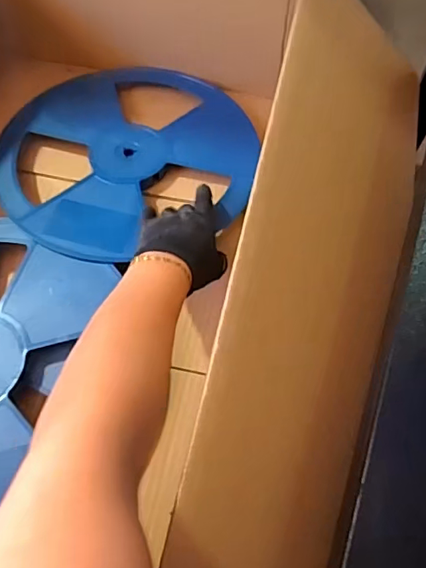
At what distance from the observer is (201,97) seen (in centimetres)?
66.0

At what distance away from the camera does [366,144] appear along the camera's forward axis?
49.8cm

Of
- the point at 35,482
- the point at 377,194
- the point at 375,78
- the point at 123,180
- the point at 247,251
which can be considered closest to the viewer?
the point at 35,482

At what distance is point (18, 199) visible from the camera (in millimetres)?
578

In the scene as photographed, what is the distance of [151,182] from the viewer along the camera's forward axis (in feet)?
2.020

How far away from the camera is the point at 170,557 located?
0.908 ft

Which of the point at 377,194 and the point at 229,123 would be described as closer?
the point at 377,194

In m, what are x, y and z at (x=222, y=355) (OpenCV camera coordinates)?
(0.006, 0.047, 0.323)

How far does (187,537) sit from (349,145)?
0.375 m

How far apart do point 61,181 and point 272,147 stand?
339mm

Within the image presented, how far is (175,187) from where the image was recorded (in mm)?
616

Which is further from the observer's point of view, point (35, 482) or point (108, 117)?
point (108, 117)

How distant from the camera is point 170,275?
410 millimetres

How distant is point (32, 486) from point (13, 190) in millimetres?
432

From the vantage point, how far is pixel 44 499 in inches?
9.09

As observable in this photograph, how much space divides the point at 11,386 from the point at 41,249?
15.2cm

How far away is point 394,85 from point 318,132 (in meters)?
0.185

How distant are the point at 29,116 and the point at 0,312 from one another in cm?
28.4

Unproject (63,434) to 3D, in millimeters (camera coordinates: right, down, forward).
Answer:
(-79, 79, 260)

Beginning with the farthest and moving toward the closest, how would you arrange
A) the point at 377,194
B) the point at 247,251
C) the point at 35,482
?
the point at 377,194, the point at 247,251, the point at 35,482

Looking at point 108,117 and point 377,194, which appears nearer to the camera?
point 377,194

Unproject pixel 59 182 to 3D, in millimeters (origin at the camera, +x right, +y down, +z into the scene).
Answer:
(-197, -130, 636)

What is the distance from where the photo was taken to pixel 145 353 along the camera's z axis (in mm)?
328
